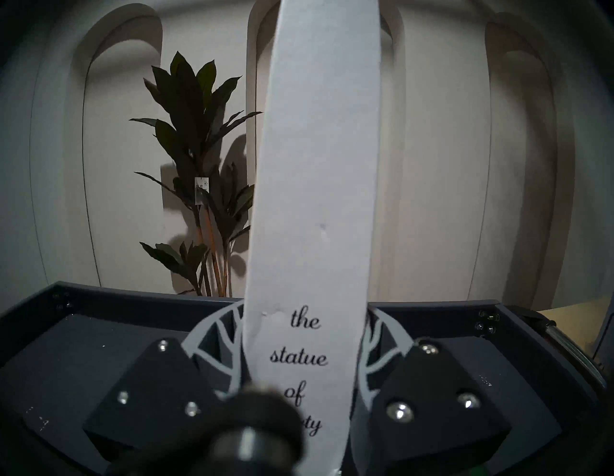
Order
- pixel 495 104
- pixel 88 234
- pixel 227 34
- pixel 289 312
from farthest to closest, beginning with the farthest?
pixel 88 234 → pixel 495 104 → pixel 227 34 → pixel 289 312

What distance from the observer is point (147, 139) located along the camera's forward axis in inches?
51.94

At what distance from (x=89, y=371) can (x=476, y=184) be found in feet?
5.142

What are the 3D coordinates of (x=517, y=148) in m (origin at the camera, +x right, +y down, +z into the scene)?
(1.399, -0.565, 1.248)

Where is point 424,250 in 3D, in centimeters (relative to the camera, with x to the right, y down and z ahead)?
(67.5, 7.7, 124.2)

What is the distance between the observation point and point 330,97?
8.7cm

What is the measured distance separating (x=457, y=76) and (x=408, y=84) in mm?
290

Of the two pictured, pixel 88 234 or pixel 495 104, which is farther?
pixel 88 234

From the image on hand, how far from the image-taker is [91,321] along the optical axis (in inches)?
11.75

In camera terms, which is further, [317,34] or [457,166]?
[457,166]

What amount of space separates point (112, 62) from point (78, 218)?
3.590 ft

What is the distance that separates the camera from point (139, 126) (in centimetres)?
130.3

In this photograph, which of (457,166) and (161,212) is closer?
(457,166)

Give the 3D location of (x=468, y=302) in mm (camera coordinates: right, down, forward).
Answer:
(223, 88, 285)

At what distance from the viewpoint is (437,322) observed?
28.2 cm

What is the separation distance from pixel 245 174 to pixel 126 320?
39.04 inches

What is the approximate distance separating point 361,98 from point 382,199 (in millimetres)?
1365

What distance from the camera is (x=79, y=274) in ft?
4.589

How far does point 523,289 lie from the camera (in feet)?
4.761

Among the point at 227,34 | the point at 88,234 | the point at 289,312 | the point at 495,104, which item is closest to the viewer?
the point at 289,312

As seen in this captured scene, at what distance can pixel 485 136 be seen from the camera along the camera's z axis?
108.2 centimetres

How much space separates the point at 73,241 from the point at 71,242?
2.2cm

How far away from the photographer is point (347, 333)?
3.39 inches
